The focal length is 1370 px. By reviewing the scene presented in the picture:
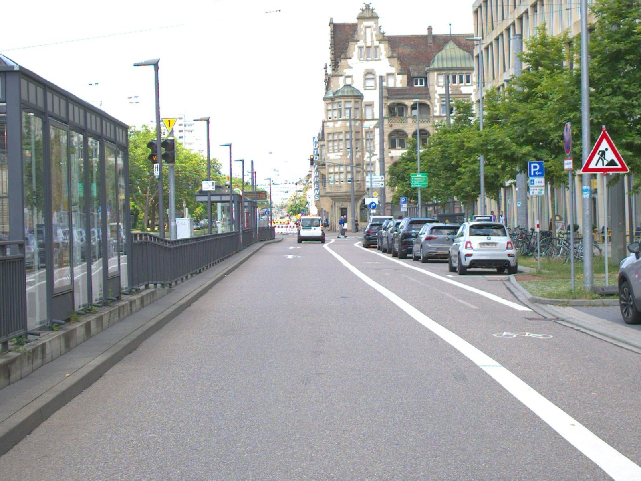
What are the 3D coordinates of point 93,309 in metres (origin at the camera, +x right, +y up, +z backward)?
(-2.77, -0.83, -16.73)

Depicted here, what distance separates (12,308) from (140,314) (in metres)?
7.74

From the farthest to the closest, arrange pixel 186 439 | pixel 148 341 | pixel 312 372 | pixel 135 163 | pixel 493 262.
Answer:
1. pixel 493 262
2. pixel 135 163
3. pixel 148 341
4. pixel 312 372
5. pixel 186 439

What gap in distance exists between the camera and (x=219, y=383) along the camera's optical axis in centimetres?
1294

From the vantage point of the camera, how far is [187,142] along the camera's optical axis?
102ft

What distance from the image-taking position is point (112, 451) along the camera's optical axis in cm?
902

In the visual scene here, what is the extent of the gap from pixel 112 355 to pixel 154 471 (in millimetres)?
5894

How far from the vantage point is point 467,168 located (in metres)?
74.6

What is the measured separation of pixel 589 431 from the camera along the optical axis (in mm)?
10119

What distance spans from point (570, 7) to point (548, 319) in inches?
2379

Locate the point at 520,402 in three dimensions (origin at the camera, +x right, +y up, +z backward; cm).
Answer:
(169, -136, -1161)

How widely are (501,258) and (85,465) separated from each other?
3042 centimetres

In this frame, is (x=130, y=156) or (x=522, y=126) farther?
(x=522, y=126)

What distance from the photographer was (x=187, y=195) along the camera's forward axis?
3134 cm

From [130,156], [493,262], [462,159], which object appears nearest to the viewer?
[130,156]

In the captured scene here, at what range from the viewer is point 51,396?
35.9ft

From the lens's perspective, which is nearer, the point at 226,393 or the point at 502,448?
the point at 502,448

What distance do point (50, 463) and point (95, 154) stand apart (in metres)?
8.72

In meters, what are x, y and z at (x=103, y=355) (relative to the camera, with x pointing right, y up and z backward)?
(-2.24, -1.18, -14.15)

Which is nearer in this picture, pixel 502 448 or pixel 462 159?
pixel 502 448

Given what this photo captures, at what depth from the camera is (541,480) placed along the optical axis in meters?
8.15

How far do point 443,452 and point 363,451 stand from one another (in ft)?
1.73

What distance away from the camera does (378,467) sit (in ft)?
28.0
